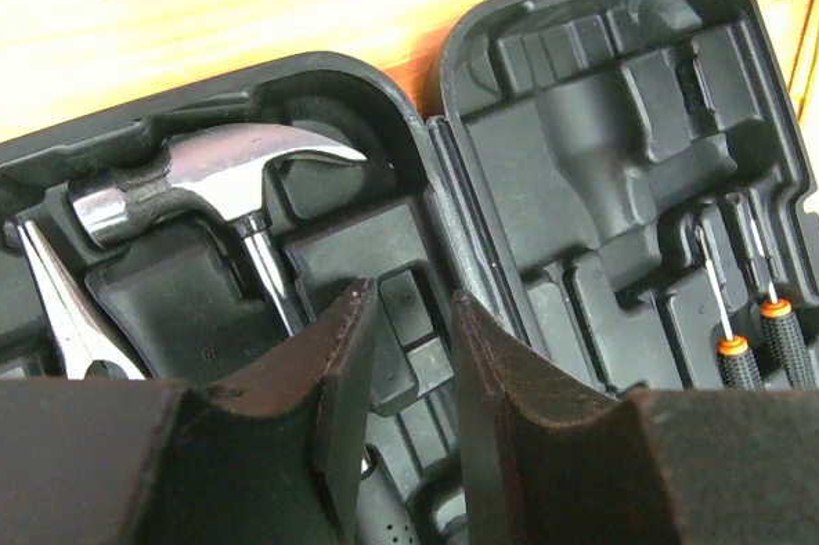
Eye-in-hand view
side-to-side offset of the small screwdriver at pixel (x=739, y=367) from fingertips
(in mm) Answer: 128 mm to the right.
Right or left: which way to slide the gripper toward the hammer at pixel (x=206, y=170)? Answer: Left.
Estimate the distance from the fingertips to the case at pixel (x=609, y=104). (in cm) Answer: About 11.0 cm.
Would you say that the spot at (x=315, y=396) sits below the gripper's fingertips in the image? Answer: Yes.
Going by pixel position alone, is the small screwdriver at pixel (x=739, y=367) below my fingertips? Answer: Yes.
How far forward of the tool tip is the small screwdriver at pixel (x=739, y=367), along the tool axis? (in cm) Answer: About 1.5 cm.
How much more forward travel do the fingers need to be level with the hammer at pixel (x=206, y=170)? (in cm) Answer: About 2.0 cm.
